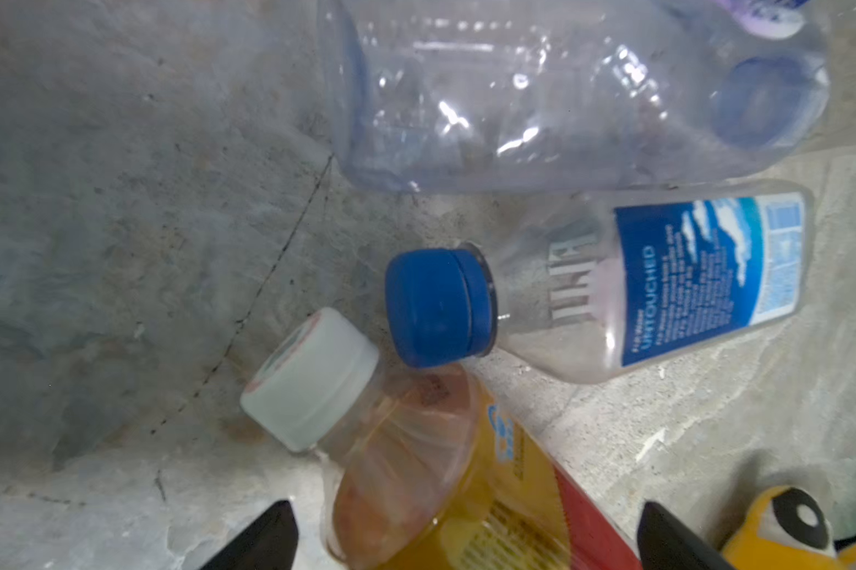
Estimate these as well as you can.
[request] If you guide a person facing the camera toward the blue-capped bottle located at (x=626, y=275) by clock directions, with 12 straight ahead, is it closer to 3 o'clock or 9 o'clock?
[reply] 9 o'clock.
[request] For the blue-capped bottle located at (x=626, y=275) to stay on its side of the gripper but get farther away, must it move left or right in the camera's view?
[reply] Right.
